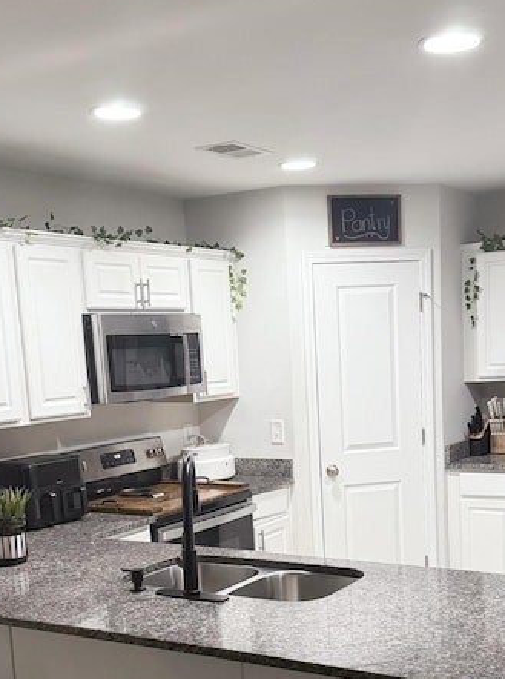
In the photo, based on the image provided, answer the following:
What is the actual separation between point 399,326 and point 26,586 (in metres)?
2.79

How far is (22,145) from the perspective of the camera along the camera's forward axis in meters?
3.77

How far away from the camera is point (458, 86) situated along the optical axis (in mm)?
3154

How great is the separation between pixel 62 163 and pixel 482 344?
2.54 m

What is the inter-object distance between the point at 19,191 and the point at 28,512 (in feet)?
4.69

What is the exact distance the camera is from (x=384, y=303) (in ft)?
16.7

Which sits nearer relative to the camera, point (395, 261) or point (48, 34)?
point (48, 34)

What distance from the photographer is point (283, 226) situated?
5.02 metres

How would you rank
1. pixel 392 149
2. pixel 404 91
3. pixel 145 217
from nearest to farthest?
pixel 404 91 < pixel 392 149 < pixel 145 217

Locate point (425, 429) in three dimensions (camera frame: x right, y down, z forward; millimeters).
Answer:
(966, 499, 5073)

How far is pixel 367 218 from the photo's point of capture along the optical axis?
5093 millimetres

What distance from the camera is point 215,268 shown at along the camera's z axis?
4.94 metres

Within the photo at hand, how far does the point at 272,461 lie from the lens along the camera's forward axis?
16.5ft

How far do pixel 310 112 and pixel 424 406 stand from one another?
2144 mm

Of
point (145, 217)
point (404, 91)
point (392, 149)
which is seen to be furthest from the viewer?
point (145, 217)

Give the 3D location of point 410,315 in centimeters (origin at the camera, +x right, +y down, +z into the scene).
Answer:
(87, -13, 508)

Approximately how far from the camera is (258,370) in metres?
5.09

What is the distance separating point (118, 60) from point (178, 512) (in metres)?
2.05

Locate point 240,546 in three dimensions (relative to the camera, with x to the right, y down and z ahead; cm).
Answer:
(-6, 99, 436)

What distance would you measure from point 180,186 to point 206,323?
2.31 feet

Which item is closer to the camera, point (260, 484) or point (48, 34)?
point (48, 34)

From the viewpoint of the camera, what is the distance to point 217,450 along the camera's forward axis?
4.81m

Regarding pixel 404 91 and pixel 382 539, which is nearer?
pixel 404 91
